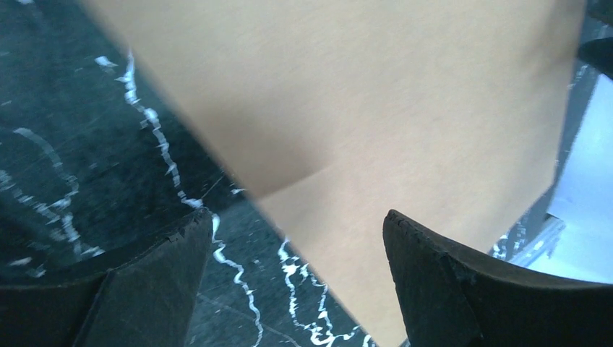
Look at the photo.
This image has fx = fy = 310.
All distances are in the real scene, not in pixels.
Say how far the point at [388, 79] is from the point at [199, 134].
0.11 meters
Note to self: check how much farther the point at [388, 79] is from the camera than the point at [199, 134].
0.04 meters
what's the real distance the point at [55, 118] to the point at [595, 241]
0.66 meters
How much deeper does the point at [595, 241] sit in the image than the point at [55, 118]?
0.37 meters
